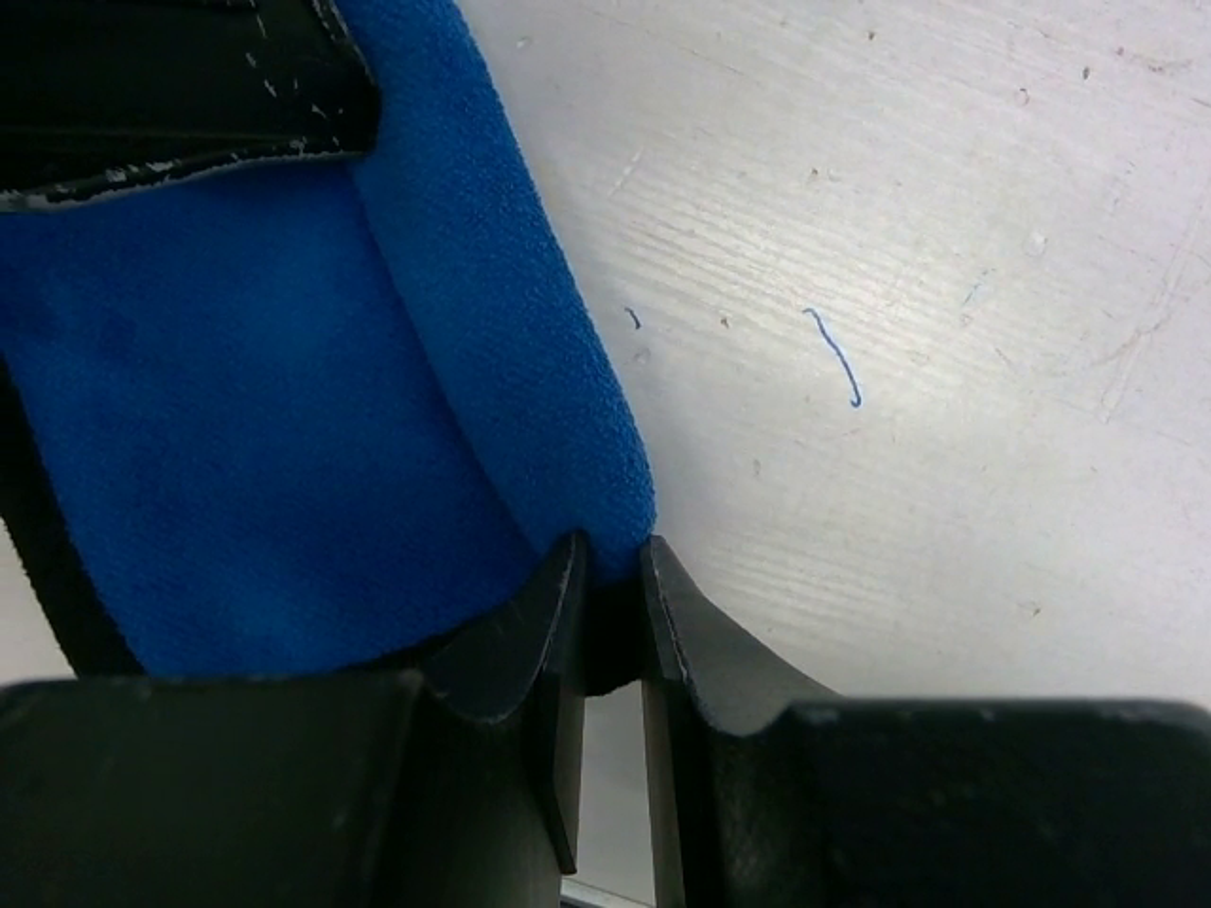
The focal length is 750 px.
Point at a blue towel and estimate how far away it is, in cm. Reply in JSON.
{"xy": [322, 396], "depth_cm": 14.4}
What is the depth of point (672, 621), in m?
0.101
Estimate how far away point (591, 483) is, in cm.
13.8
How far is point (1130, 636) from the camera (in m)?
0.168
